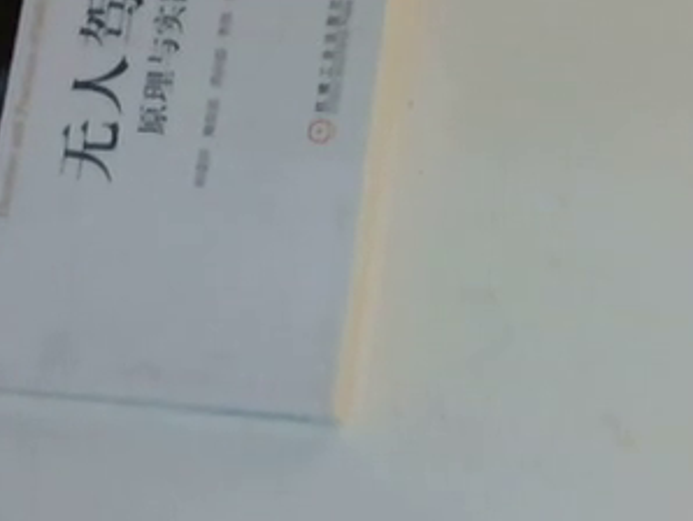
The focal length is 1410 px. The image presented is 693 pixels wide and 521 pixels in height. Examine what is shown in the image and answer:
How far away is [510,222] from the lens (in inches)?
14.30

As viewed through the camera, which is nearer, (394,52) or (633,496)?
(633,496)

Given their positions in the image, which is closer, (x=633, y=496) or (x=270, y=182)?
(x=633, y=496)

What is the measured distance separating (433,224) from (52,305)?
104mm

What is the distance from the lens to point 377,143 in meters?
0.375

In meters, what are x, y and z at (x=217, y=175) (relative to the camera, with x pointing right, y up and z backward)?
(-0.034, 0.023, -0.380)

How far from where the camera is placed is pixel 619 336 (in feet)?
1.140

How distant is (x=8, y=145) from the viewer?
398 millimetres

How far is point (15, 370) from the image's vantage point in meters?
0.377

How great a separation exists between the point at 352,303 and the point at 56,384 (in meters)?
0.082

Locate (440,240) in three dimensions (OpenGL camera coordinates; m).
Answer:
(0.024, 0.005, -0.366)

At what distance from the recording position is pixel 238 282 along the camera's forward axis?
36.9 centimetres

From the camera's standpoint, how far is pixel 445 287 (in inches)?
14.25

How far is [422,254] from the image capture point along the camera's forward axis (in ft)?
1.202

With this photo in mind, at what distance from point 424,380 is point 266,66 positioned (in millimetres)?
97

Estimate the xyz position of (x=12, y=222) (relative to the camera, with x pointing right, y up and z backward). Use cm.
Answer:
(-9.1, 1.0, -39.1)

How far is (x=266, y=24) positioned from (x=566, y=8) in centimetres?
8.1

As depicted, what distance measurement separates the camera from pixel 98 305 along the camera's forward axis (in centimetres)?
37.7

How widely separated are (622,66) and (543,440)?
3.97 inches

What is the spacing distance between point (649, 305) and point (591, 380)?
2.4 cm
